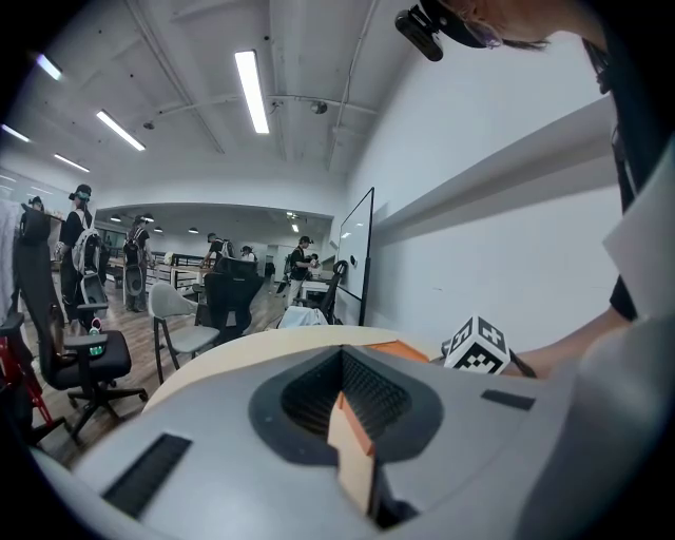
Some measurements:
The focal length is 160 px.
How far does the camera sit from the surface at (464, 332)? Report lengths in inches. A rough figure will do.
The surface at (464, 332) sits about 7 in away.
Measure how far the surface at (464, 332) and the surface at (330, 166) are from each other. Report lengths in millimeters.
That's roughly 3458 mm.
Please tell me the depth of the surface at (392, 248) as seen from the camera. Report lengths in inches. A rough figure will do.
53 in or so.
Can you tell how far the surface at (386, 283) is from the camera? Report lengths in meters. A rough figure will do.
That's 1.41 m.
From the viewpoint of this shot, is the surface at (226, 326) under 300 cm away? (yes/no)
Yes.
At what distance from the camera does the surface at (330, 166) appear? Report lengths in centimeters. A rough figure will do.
That's 285 cm.
